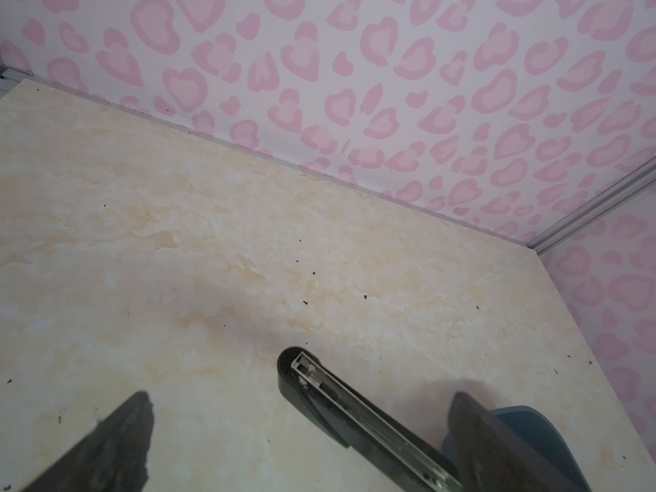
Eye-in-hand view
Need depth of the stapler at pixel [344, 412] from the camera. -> 200 mm
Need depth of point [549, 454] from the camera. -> 429 mm
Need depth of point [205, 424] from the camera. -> 304 mm
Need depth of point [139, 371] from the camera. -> 299 mm
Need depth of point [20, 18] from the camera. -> 393 mm
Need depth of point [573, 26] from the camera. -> 491 mm
